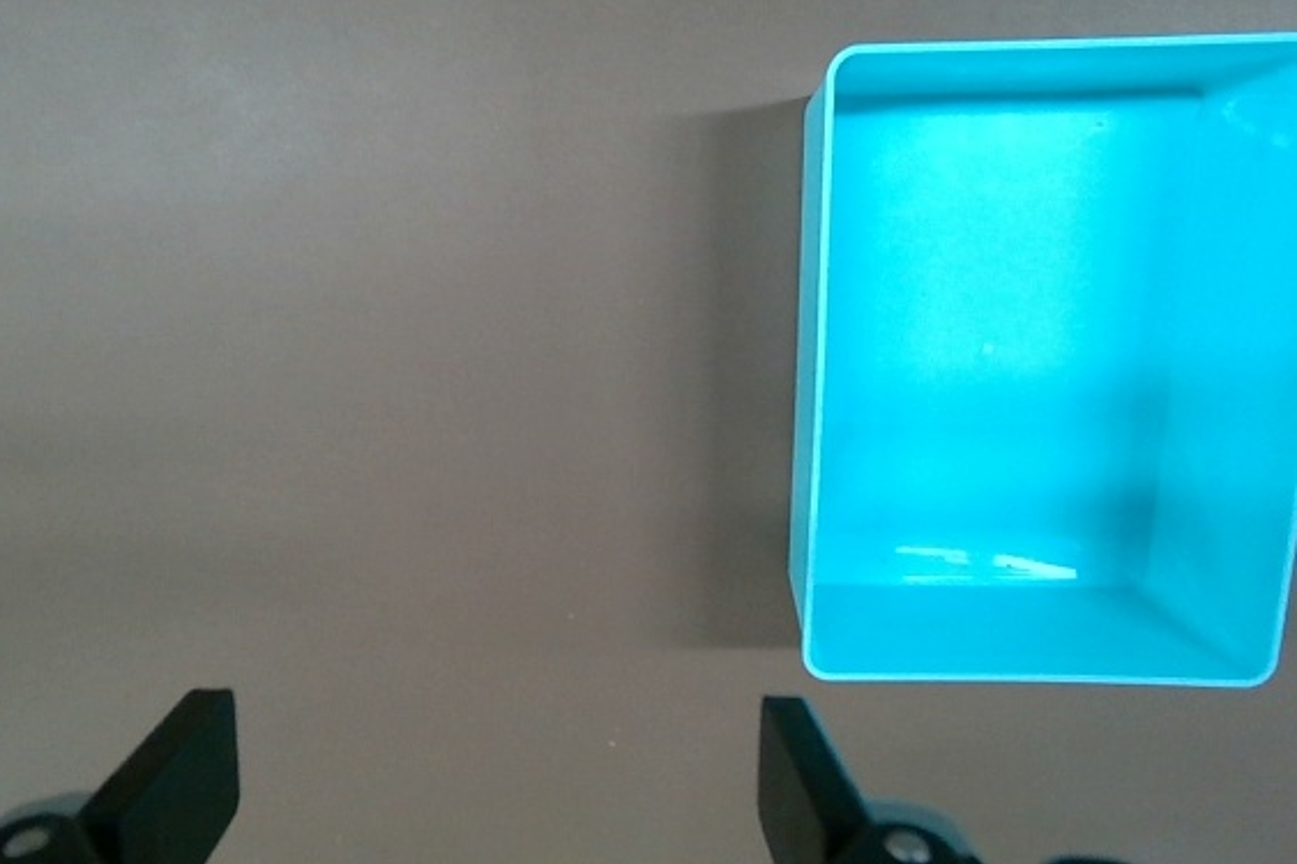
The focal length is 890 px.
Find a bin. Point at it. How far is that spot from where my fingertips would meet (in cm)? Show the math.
Where the fingertips would meet: at (506, 712), depth ≈ 16.4 cm
Bin: at (1203, 648), depth ≈ 47.8 cm
Forward = object depth - fingertip depth = 47.8 - 16.4 = 31.4 cm
Right of the fingertips ≈ 35.6 cm
Down from the fingertips ≈ 8.1 cm
Straight-line distance = √(forward² + right² + down²) = √(31.4² + 35.6² + 8.1²) = 48.2 cm
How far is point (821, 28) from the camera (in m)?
0.50
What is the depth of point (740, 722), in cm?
58.9
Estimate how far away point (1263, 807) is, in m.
0.58
